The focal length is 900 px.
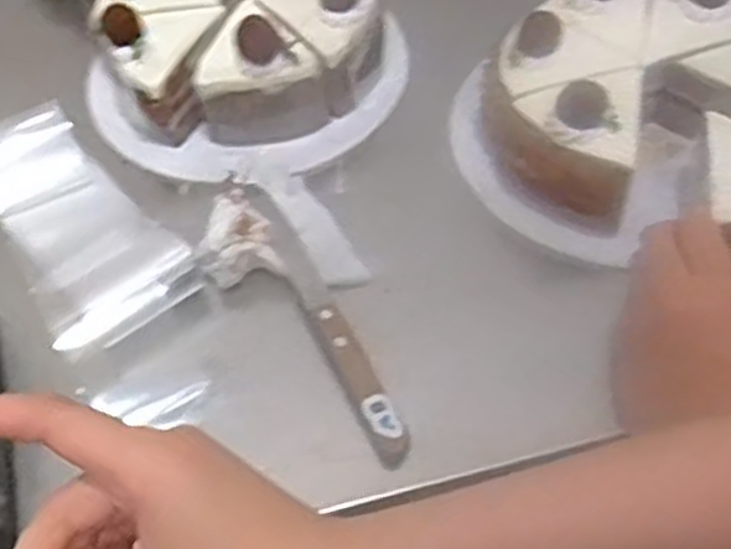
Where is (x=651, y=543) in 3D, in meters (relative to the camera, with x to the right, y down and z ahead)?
(0.101, 0.096, 0.320)

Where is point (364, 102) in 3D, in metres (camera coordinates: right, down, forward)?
(-0.001, -0.109, 0.578)

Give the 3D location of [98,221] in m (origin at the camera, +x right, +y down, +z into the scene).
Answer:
(-0.156, -0.031, 0.516)

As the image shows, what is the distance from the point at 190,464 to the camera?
0.286 m

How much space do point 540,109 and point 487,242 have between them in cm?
7.8

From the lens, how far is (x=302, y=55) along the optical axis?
0.538 meters

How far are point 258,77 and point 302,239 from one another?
0.102 meters

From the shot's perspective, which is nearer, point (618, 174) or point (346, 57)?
point (618, 174)

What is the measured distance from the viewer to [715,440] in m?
0.338

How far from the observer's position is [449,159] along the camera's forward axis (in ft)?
1.800

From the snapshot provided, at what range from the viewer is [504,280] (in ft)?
1.622

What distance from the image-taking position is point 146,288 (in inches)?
19.55

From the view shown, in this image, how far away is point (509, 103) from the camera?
0.508 meters

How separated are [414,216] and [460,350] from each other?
8.4cm

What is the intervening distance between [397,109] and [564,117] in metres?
0.131

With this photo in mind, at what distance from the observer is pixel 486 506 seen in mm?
308

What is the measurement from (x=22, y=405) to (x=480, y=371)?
26.2cm

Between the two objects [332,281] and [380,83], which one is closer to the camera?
[332,281]

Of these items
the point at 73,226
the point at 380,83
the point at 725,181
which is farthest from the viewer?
the point at 380,83

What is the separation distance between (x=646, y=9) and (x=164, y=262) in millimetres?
323

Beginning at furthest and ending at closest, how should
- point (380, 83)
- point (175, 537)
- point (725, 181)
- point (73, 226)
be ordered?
1. point (380, 83)
2. point (73, 226)
3. point (725, 181)
4. point (175, 537)

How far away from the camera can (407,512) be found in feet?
0.990
